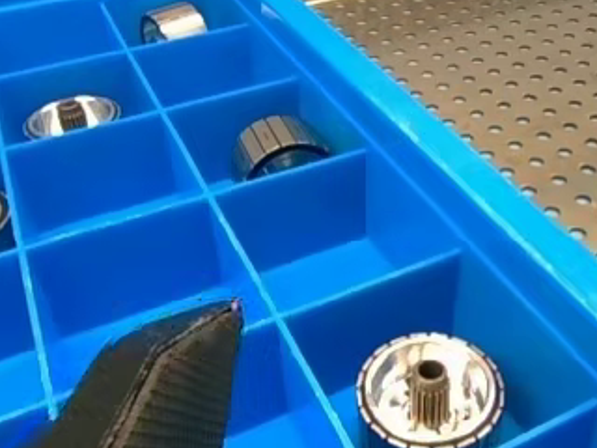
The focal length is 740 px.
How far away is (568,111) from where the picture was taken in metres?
0.317

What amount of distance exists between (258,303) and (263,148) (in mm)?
64

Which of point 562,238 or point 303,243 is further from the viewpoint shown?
point 303,243

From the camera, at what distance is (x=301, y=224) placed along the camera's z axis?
235 millimetres

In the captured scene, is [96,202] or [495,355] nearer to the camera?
[495,355]

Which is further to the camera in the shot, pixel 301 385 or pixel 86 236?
pixel 86 236

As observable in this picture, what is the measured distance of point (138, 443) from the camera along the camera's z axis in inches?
2.90

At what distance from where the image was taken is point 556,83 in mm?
337

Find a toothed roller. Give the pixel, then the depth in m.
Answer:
(430, 407), 0.163 m

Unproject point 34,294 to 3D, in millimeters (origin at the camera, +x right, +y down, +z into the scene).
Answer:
(-64, 17, 192)

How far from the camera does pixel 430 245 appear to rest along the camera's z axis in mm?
203

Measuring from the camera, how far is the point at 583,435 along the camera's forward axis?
0.490 ft

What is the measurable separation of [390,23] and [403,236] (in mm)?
220

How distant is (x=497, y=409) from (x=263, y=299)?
61 millimetres

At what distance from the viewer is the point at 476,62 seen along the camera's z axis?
0.364 m

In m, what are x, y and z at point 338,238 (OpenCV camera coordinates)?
(0.014, 0.005, 0.244)

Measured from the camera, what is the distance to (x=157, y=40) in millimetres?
328

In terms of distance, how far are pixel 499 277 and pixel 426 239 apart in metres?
0.037
